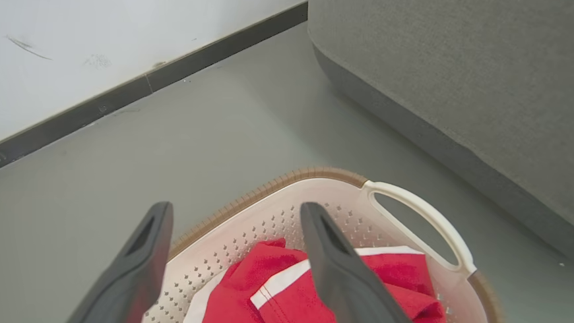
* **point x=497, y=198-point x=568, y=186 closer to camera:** point x=568, y=186
